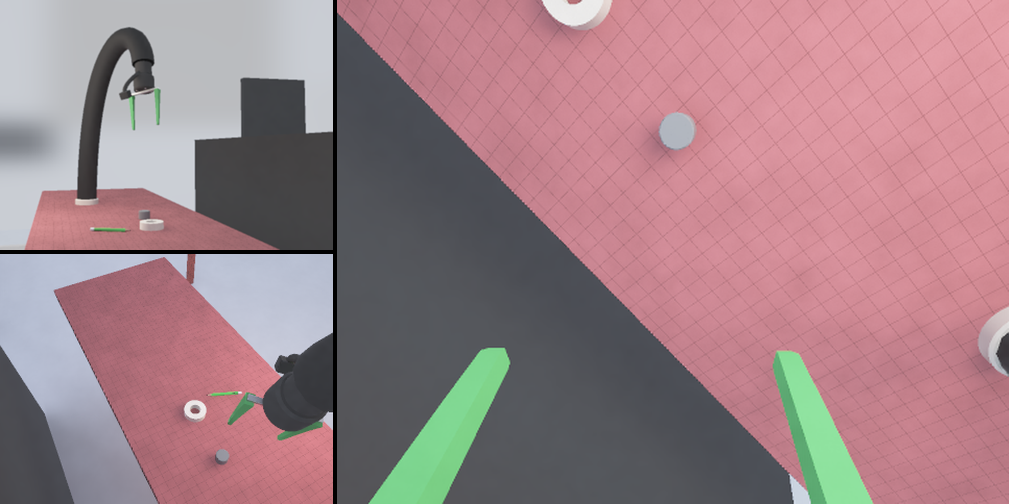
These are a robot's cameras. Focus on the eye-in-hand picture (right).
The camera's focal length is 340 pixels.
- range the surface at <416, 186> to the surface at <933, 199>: 852 mm
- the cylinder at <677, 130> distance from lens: 329 mm
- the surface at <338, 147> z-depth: 606 mm
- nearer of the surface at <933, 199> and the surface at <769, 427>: the surface at <933, 199>
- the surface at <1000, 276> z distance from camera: 354 mm
